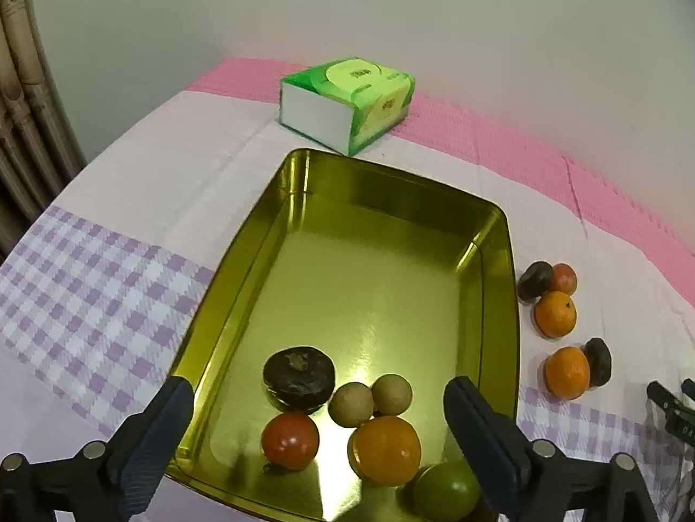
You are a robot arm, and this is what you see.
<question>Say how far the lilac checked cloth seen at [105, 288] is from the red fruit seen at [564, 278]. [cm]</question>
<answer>37.1 cm</answer>
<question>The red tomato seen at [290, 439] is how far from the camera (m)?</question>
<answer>0.152 m</answer>
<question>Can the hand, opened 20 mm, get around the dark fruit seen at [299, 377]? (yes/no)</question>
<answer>no</answer>
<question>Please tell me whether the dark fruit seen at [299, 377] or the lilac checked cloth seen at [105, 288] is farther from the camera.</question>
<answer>the lilac checked cloth</answer>
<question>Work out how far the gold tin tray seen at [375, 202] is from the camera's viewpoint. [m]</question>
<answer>0.264 m</answer>
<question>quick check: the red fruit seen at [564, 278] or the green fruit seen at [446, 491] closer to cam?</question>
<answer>the green fruit</answer>
